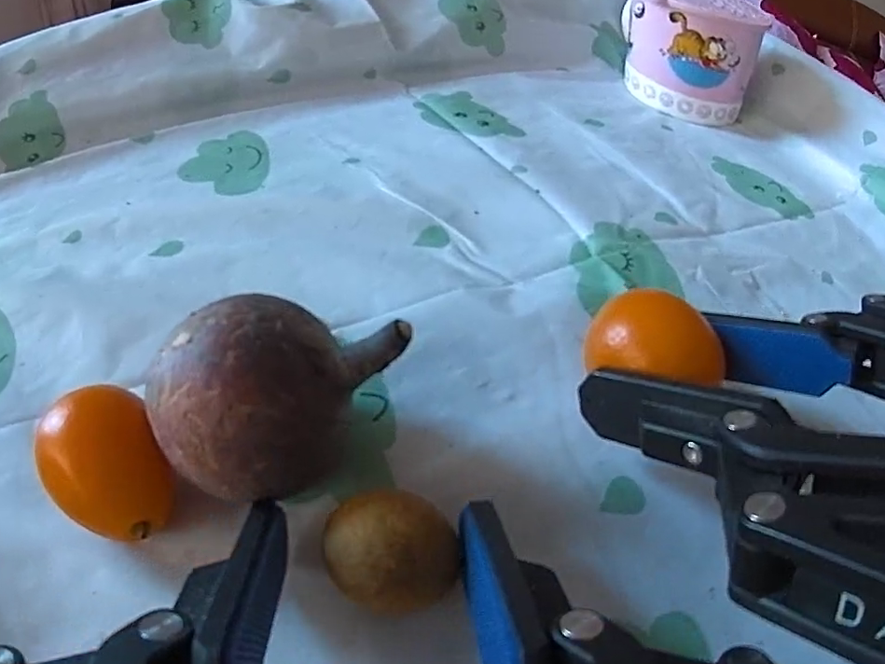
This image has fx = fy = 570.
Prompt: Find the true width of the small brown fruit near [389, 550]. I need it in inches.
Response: I'd estimate 1.1 inches.

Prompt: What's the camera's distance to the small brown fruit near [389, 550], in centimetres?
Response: 10.6 centimetres from the camera.

